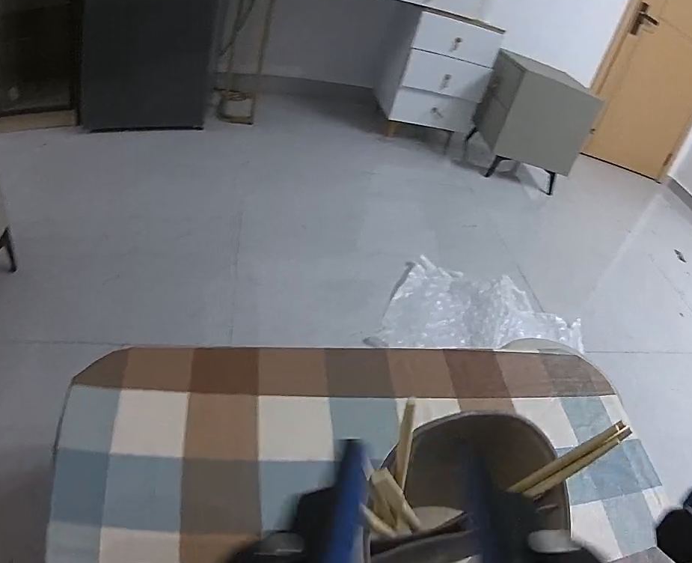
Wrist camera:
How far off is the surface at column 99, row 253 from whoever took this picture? approximately 3.3 feet
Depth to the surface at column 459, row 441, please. approximately 0.6 feet
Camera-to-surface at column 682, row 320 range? approximately 4.3 feet
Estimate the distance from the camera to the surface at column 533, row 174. approximately 6.3 feet
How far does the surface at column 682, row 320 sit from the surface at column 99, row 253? approximately 5.9 feet
